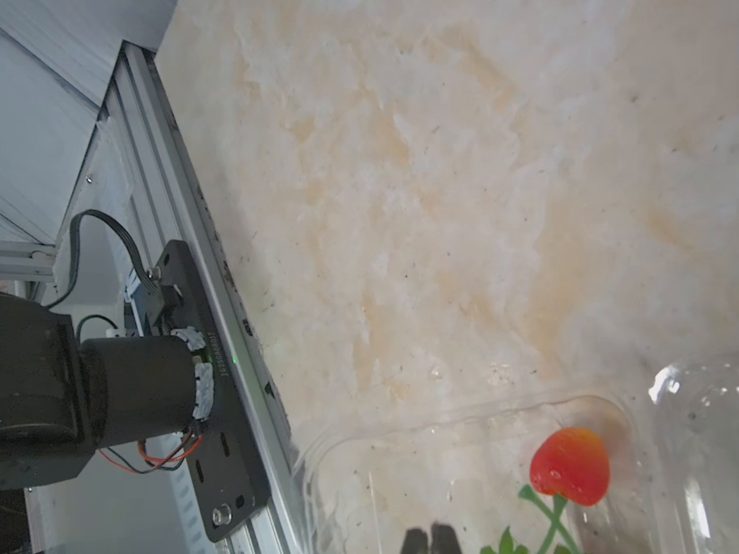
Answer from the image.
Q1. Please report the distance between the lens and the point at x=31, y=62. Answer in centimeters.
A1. 41.0

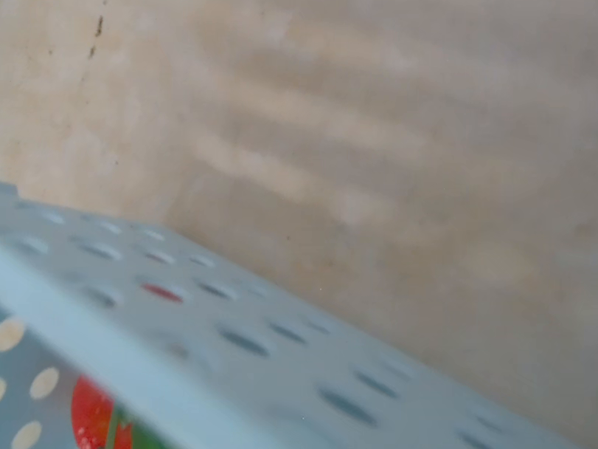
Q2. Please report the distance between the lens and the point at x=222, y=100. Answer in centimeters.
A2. 12.9

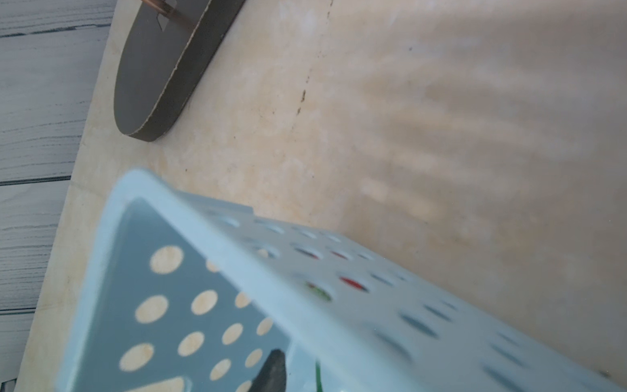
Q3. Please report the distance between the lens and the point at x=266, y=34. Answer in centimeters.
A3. 17.3

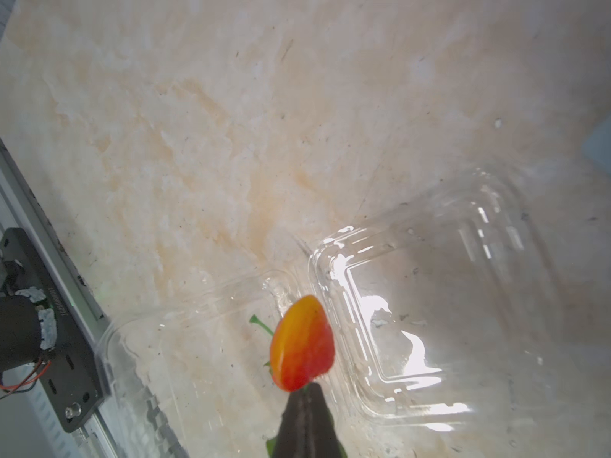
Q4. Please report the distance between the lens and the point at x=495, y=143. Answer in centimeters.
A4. 12.9

